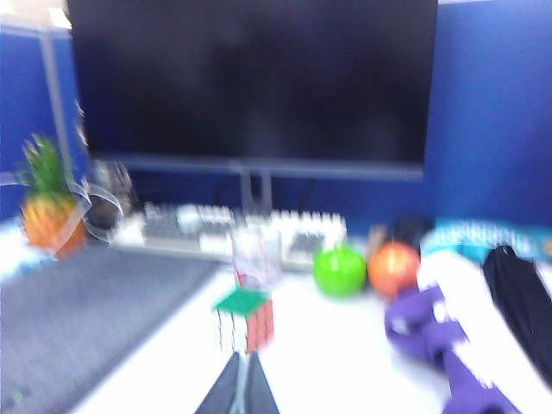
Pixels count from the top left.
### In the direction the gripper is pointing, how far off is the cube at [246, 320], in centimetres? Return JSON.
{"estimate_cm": 24.0}

